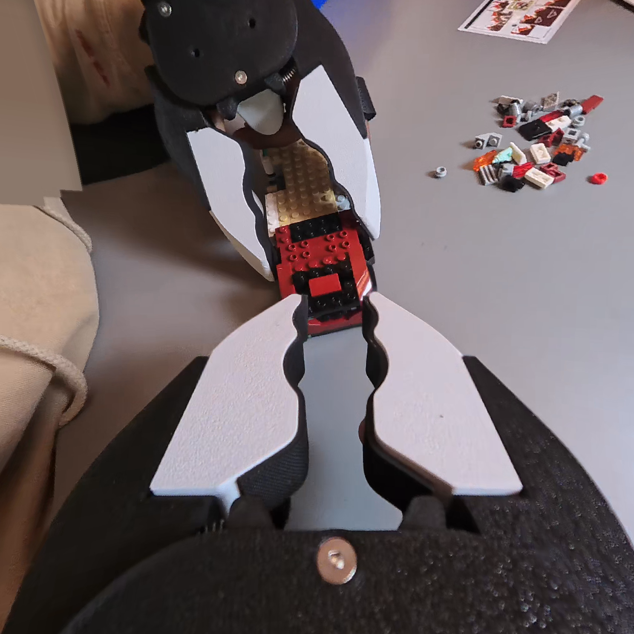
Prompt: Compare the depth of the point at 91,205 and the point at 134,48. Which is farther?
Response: the point at 91,205

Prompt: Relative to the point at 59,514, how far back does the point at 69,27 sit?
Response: 21 centimeters

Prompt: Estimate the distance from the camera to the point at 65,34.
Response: 28 centimeters

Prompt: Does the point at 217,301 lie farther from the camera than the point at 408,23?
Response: no

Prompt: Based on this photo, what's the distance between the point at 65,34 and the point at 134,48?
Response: 6 centimeters

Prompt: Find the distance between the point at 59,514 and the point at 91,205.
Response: 33 centimeters

